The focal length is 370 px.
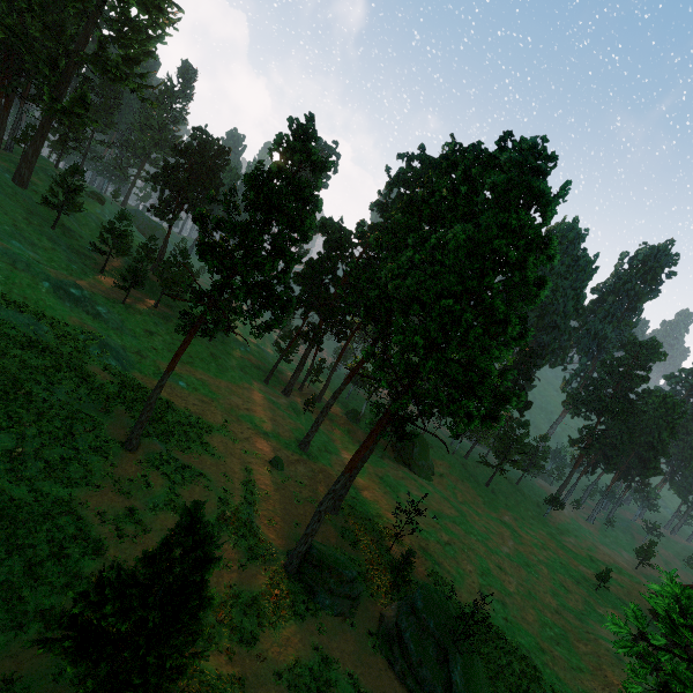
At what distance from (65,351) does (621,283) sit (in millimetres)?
97241

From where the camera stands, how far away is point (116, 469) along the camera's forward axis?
2343 centimetres

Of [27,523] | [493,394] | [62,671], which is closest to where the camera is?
[62,671]

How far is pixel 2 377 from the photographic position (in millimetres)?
22378

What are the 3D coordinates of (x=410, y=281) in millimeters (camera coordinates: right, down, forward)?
(3990, -4064, 23022)

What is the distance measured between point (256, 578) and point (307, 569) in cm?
340

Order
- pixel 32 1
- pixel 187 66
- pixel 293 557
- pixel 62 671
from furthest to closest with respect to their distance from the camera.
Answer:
pixel 187 66, pixel 32 1, pixel 293 557, pixel 62 671

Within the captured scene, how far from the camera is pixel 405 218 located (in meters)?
35.5

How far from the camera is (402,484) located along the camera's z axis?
162 ft

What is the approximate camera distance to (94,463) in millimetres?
22750

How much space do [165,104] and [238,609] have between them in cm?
8925

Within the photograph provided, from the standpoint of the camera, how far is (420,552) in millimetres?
35538

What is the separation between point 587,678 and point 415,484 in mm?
25112

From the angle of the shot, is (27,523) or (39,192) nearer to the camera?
(27,523)

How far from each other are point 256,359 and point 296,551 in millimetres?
41439

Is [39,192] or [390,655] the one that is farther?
[39,192]

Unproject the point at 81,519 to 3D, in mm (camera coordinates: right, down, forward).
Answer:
(-13736, 8944, 19078)

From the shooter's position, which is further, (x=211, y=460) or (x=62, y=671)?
(x=211, y=460)

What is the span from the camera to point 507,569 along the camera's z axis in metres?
42.1

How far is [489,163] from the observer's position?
103ft

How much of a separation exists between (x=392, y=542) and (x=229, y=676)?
67.9ft

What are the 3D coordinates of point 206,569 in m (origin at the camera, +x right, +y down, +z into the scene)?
(-4.25, 6.76, 11.13)

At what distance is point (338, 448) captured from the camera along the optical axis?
51217mm
